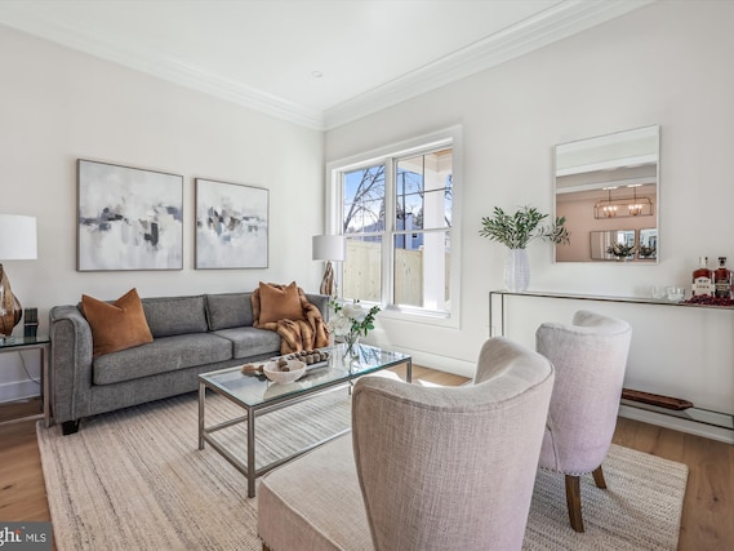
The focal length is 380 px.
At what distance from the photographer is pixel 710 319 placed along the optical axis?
2.31m

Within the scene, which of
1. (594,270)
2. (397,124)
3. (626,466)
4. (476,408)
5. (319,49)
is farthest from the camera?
(397,124)

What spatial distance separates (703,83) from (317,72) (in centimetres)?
310

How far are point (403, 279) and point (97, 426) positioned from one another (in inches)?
118

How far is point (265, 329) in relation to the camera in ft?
11.7

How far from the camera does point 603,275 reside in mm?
2719

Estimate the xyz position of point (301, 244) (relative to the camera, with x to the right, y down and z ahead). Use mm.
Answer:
(-827, -391, 4778)

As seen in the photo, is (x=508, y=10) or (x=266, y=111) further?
(x=266, y=111)

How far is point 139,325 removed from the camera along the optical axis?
2.88 meters

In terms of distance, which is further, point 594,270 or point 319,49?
point 319,49

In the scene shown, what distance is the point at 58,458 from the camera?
210 centimetres

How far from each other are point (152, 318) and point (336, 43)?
2.82 m

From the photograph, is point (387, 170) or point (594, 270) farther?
point (387, 170)

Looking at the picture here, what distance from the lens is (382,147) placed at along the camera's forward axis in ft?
13.9

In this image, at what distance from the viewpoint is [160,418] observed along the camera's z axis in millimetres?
2623

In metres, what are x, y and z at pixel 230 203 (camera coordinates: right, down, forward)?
(-1.47, -0.78, 4.09)

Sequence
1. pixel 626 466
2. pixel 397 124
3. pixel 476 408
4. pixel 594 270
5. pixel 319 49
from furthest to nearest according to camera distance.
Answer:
pixel 397 124 → pixel 319 49 → pixel 594 270 → pixel 626 466 → pixel 476 408

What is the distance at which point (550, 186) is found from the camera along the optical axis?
2.97m

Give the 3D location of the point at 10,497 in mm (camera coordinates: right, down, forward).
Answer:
(-1650, 1029, 1787)

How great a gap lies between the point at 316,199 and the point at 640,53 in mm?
3523

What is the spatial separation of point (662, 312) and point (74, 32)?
4.92 m

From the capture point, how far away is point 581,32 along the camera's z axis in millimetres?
2821

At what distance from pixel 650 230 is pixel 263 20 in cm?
325
